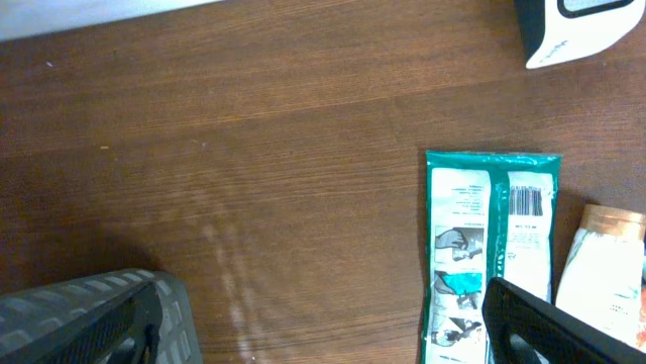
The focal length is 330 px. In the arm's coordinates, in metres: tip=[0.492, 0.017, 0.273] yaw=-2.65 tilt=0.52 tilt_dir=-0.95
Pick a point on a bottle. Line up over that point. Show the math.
Bottle: pixel (600, 289)
Going straight down, the gripper lands at: (341, 228)
Offset right in the image ≈ 0.255 m
Offset up in the image ≈ -0.054 m
Image right, in the arm's axes = (cos(yaw), sin(yaw)) = (cos(-2.65), sin(-2.65)) = (-0.882, -0.472)
Image up, in the arm's axes = (-sin(yaw), cos(yaw)) = (0.472, -0.882)
Move = offset right * image right + offset up * image up = 0.255 * (-0.882, -0.472) + (-0.054) * (0.472, -0.882) = (-0.250, -0.073) m
Target = tip + move = (0.492, 0.017) + (-0.250, -0.073) = (0.242, -0.056) m
Length of the move = sqrt((-0.250)^2 + (-0.073)^2) = 0.260 m
Lined up before moving (within 0.02 m)? 0.260 >= 0.02, so no
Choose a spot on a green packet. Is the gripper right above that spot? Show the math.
Green packet: pixel (492, 190)
Going straight down, the gripper lands at: (341, 228)
Offset right in the image ≈ 0.159 m
Offset up in the image ≈ 0.043 m
Image right, in the arm's axes = (cos(yaw), sin(yaw)) = (cos(-2.65), sin(-2.65)) = (-0.882, -0.472)
Image up, in the arm's axes = (-sin(yaw), cos(yaw)) = (0.472, -0.882)
Move = offset right * image right + offset up * image up = 0.159 * (-0.882, -0.472) + 0.043 * (0.472, -0.882) = (-0.120, -0.113) m
Target = tip + move = (0.492, 0.017) + (-0.120, -0.113) = (0.372, -0.096) m
Length of the move = sqrt((-0.120)^2 + (-0.113)^2) = 0.165 m
Lined up (within 0.02 m)? 0.165 >= 0.02, so no
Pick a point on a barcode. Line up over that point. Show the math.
Barcode: pixel (526, 198)
Going straight down, the gripper lands at: (341, 228)
Offset right in the image ≈ 0.196 m
Offset up in the image ≈ 0.035 m
Image right, in the arm's axes = (cos(yaw), sin(yaw)) = (cos(-2.65), sin(-2.65)) = (-0.882, -0.472)
Image up, in the arm's axes = (-sin(yaw), cos(yaw)) = (0.472, -0.882)
Move = offset right * image right + offset up * image up = 0.196 * (-0.882, -0.472) + 0.035 * (0.472, -0.882) = (-0.156, -0.123) m
Target = tip + move = (0.492, 0.017) + (-0.156, -0.123) = (0.336, -0.106) m
Length of the move = sqrt((-0.156)^2 + (-0.123)^2) = 0.199 m
Lined up before moving (within 0.02 m)? 0.199 >= 0.02, so no
